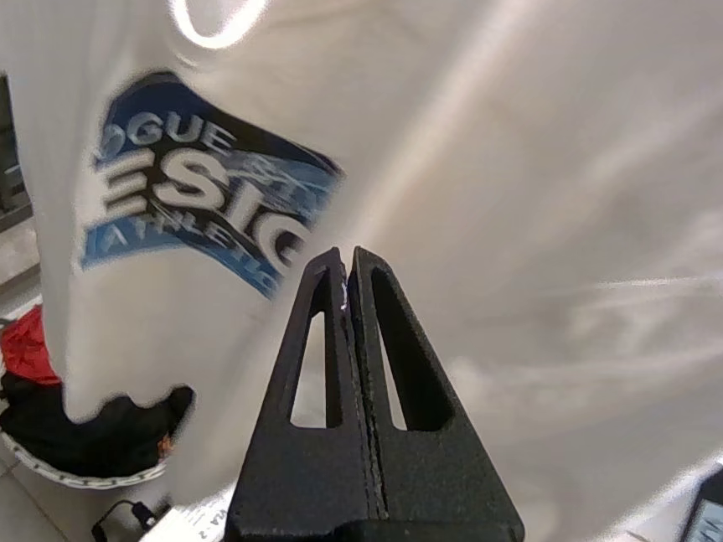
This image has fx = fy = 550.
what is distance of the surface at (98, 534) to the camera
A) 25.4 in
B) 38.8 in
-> B
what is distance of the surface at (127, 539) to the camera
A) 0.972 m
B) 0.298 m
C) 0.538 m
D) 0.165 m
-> A
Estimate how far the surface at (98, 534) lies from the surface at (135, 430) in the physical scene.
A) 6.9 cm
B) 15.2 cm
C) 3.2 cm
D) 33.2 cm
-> D
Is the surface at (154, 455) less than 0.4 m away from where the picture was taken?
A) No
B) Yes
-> A
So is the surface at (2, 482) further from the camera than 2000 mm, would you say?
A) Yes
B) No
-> B
